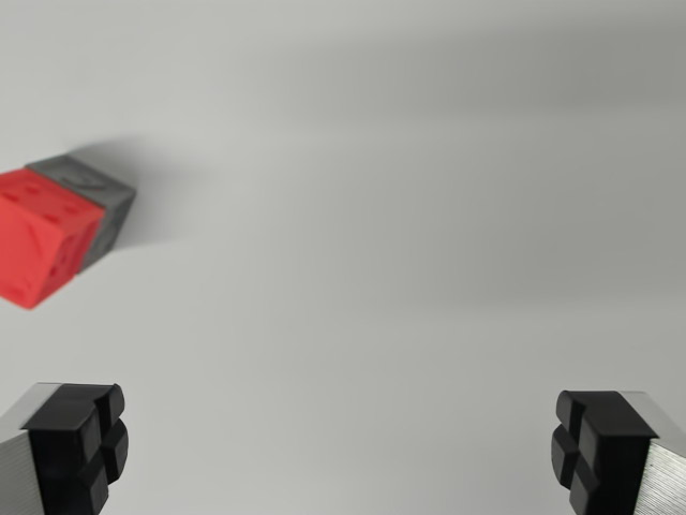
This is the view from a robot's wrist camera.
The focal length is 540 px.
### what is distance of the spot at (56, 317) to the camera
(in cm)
42.0cm

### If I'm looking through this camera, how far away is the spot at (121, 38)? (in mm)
363mm

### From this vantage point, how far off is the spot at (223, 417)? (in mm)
448mm

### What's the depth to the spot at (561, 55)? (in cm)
37.0cm

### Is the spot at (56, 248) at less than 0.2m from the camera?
no

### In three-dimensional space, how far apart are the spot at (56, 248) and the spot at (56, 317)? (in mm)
149mm

